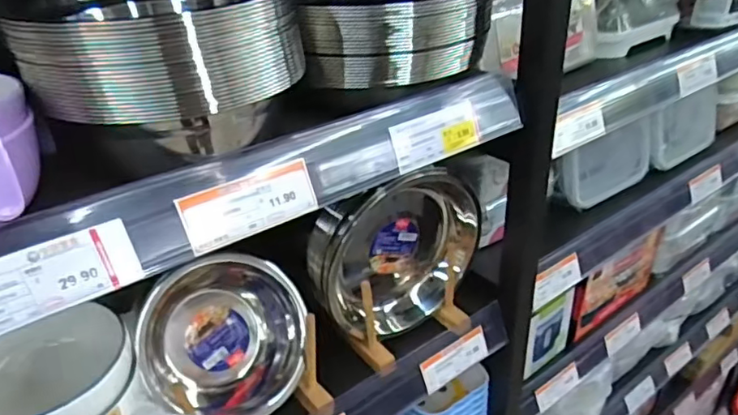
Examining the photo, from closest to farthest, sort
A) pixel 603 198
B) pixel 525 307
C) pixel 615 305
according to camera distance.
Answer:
1. pixel 525 307
2. pixel 603 198
3. pixel 615 305

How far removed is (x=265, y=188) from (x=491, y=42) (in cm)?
36.1

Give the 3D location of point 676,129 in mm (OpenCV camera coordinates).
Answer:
(497, -125, 934)

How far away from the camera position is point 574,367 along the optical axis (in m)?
0.880

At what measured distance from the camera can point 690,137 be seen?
96.4cm

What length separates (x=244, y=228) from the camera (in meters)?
0.397

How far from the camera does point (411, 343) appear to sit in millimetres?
657

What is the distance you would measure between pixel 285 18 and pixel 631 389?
1106 mm

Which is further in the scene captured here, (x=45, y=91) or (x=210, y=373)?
(x=210, y=373)

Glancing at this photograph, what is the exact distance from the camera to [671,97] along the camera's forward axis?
73.6 cm

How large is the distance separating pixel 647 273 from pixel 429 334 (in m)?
0.564

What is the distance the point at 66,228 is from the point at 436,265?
1.292 feet

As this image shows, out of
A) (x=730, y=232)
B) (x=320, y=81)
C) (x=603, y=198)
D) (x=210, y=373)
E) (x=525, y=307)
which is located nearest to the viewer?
(x=320, y=81)

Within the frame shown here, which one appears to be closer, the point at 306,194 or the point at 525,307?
the point at 306,194

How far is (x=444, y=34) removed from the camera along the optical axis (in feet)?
1.654

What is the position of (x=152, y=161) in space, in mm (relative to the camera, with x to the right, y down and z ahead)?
(-142, -29, 393)

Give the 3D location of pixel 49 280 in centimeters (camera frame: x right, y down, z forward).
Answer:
(-17.9, 4.2, 33.4)

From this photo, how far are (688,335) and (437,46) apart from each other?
1.096 meters

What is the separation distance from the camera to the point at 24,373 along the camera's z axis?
1.487ft

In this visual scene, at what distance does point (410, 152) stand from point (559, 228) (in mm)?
437

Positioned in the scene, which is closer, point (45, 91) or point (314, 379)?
point (45, 91)

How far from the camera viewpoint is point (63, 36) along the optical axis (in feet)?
1.168

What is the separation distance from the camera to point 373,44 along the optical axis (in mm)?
503
